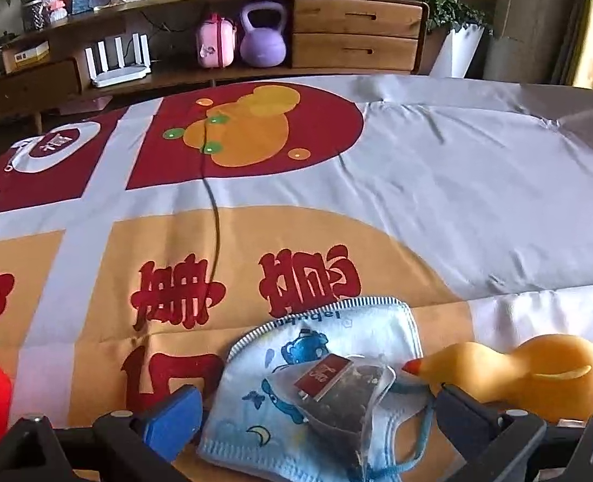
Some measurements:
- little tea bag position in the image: (349, 388)
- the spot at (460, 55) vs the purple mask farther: Not found.
